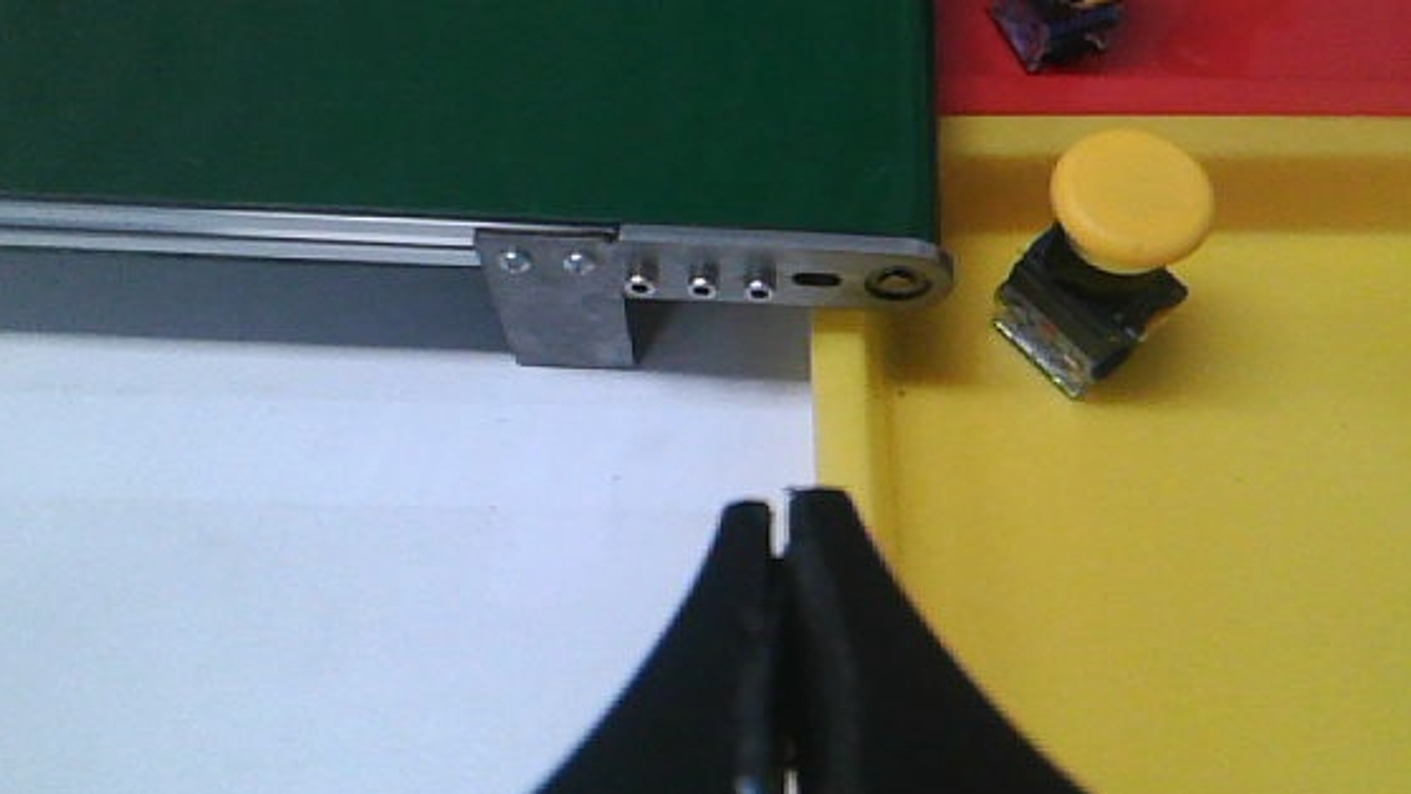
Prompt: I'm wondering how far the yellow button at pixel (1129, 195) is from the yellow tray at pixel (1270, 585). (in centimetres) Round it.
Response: I get 11 centimetres.

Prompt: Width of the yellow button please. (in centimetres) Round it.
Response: 4 centimetres wide.

